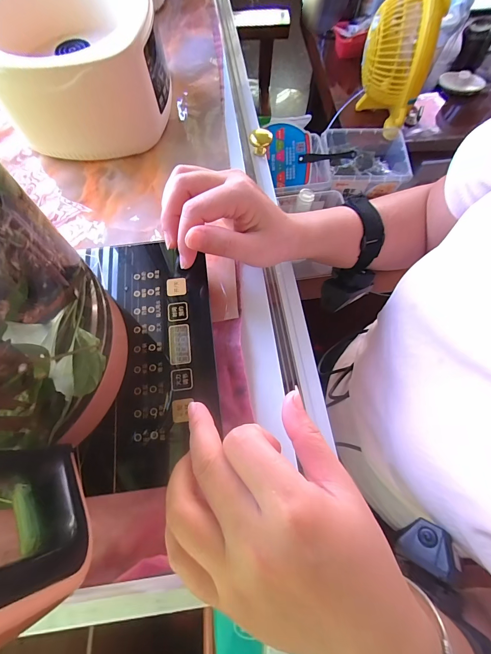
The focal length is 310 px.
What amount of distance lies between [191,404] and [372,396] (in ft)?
0.613

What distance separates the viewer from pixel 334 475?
0.533ft

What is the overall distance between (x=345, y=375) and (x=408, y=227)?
0.232 metres

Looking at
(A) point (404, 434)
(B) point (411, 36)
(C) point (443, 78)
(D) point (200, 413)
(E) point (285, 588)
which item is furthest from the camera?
(C) point (443, 78)

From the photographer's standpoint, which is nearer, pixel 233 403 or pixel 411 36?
pixel 233 403

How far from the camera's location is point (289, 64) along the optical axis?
1857 millimetres

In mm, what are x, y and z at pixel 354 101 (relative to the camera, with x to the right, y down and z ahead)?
(303, -636, 862)

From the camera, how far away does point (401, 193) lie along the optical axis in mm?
346

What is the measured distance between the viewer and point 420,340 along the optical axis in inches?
9.38

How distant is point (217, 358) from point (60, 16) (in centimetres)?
40.3

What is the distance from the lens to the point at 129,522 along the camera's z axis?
21.1cm

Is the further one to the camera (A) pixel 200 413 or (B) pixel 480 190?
(B) pixel 480 190

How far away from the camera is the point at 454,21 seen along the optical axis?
0.895 metres

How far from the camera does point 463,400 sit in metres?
0.202

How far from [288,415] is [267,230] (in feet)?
0.427

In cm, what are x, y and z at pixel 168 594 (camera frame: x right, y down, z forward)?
(-4.0, 13.7, 16.0)

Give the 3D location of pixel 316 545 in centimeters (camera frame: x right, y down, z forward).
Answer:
(2.8, 8.8, 12.7)

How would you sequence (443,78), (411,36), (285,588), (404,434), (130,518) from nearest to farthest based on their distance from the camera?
(285,588) < (130,518) < (404,434) < (411,36) < (443,78)

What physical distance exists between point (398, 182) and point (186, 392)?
0.773 m

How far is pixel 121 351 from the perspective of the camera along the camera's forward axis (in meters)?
0.217

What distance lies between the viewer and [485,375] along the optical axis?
7.67 inches

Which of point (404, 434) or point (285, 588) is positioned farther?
point (404, 434)

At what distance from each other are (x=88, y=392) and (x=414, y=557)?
0.236m
